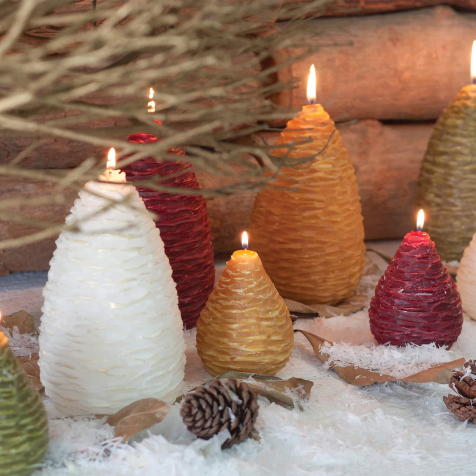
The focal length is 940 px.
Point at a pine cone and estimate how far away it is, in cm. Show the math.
Position in the image: (221, 411)
Endpoints: (180, 409), (257, 412)
Span in pixels = √((257 - 180)² + (412 - 409)²) = 77 px
Actual span ≈ 4.2 cm
Depth = focal length · actual span / span in pixels = 940 · 4.2 / 77 = 51.3 cm
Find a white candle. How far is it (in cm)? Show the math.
Position in the image: (109, 307)
Endpoints: (109, 412), (111, 168)
Span in pixels = √((111 - 109)² + (412 - 168)²) = 244 px
Actual span ≈ 13.6 cm
Depth = focal length · actual span / span in pixels = 940 · 13.6 / 244 = 52.4 cm
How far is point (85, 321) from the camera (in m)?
0.520
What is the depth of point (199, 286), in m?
0.650
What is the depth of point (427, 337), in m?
0.616
